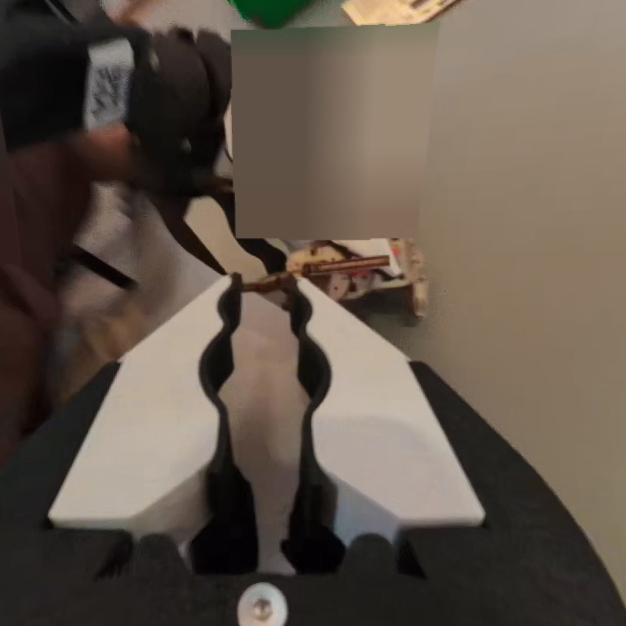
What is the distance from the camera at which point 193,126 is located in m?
0.192

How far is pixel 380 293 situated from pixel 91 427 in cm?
20.1

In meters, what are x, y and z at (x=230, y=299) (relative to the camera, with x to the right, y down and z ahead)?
(-0.026, -0.004, 0.120)

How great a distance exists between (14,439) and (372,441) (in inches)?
13.64

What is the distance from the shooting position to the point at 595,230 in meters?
0.222

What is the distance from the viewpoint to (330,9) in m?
0.407

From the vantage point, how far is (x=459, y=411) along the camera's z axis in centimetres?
8.5

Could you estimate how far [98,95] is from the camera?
187mm

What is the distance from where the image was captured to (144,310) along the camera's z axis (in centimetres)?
34.6

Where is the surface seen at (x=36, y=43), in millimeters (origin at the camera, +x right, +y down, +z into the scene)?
(-104, -100, 146)

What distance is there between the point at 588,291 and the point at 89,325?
1.242 ft

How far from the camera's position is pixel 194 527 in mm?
69

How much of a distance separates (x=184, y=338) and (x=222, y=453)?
1.45 inches

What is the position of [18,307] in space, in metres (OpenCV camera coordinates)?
(-0.260, -0.004, 0.336)

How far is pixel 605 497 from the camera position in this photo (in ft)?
0.581

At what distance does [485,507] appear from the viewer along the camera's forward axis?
68 mm
